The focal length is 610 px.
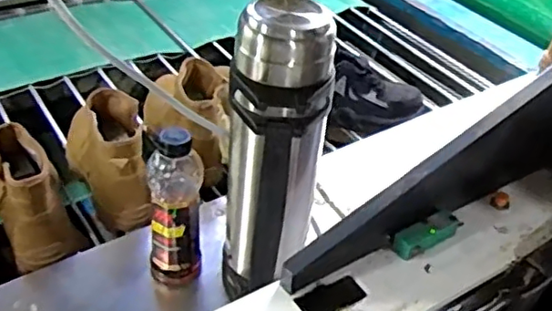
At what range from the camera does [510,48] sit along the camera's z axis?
1.376 metres

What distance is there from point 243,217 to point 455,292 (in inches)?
10.06

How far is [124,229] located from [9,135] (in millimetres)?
209

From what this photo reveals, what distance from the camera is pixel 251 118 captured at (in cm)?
60.4

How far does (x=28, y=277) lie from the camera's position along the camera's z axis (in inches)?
30.93

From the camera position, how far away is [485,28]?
1420 mm

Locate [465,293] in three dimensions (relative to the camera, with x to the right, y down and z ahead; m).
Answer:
(0.207, 0.150, 0.664)

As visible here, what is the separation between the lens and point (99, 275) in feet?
2.637

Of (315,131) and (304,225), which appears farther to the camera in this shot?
(304,225)

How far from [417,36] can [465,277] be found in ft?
3.236

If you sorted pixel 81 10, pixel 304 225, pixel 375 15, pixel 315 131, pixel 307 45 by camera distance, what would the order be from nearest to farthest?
pixel 307 45, pixel 315 131, pixel 304 225, pixel 81 10, pixel 375 15

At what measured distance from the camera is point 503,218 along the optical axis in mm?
762

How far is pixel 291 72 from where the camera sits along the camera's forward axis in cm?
61.2

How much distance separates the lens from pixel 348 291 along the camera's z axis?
2.163 ft

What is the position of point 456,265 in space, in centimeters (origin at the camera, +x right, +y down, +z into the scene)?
(20.7, 12.6, 69.7)

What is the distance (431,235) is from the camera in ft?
2.302

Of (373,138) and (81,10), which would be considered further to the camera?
(81,10)

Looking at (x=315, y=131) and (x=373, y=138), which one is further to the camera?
(x=373, y=138)

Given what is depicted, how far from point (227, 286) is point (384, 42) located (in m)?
0.985

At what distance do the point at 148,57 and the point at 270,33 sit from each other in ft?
2.402

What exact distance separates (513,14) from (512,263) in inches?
43.09

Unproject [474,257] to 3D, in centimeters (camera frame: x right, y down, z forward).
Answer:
(23.0, 11.9, 70.9)

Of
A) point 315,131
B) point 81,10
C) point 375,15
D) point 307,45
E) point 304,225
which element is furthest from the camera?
point 375,15
